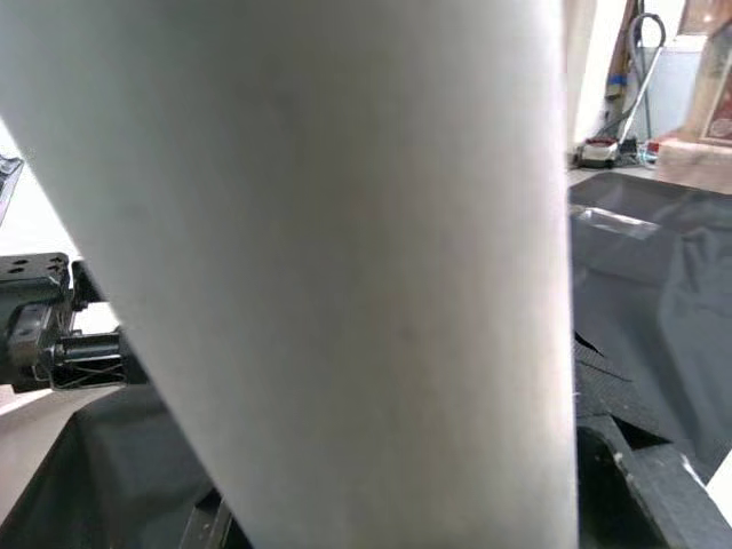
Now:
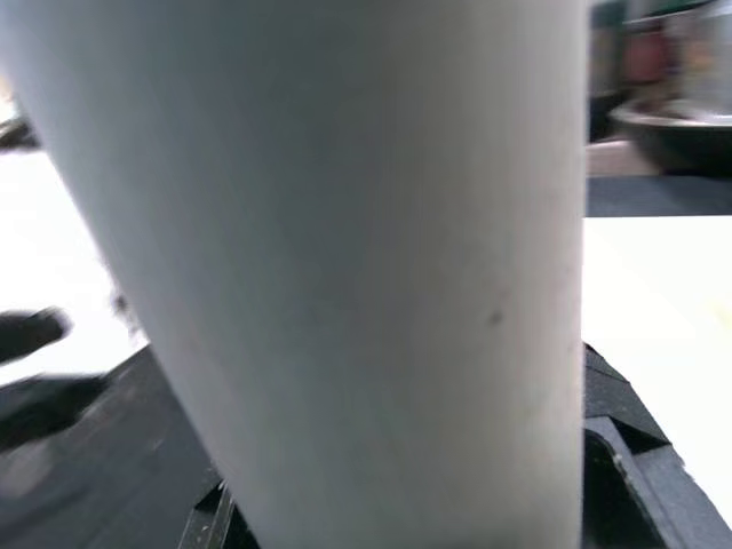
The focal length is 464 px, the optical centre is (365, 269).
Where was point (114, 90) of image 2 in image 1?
out of view
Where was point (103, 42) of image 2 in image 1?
out of view
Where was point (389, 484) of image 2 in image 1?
out of view
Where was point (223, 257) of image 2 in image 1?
out of view
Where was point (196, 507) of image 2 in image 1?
on the gripper
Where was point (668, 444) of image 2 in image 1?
on the gripper
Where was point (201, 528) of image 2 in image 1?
on the gripper
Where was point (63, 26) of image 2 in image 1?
out of view
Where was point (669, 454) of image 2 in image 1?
on the gripper
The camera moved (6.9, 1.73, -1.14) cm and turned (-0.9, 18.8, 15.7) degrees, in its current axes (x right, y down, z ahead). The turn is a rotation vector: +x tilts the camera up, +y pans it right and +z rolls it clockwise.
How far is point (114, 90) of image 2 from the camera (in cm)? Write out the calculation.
Same point in image 1: out of view, so can't triangulate
Depth: about 4.1 cm
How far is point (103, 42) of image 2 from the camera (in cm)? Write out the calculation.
Same point in image 1: out of view, so can't triangulate
Depth: about 3.9 cm
